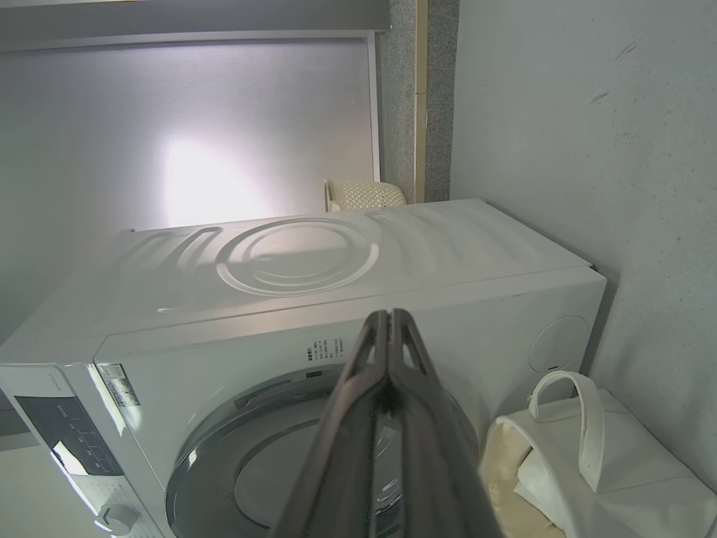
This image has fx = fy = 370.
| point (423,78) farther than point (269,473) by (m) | 0.39 |
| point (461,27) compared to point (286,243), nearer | point (286,243) |
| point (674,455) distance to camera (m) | 0.47 |
